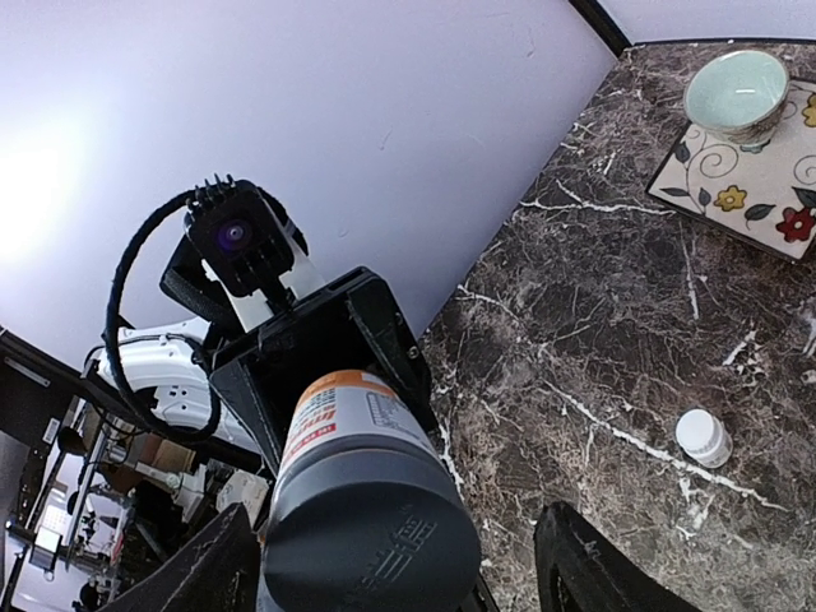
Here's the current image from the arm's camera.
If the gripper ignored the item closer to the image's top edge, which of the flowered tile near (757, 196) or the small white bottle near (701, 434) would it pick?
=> the small white bottle
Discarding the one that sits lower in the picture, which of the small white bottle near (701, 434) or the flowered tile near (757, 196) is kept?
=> the flowered tile
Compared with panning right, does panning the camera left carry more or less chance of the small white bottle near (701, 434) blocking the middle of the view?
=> less
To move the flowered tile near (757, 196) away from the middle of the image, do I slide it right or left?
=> right
